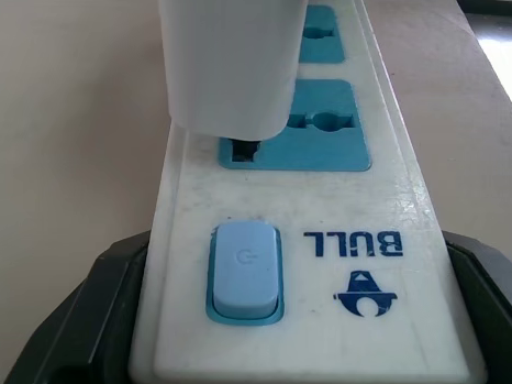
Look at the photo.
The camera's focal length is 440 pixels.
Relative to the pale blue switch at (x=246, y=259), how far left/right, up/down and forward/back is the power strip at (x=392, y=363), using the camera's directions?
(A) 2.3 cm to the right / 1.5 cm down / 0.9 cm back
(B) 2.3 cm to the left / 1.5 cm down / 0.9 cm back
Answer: A
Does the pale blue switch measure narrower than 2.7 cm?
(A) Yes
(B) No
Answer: A
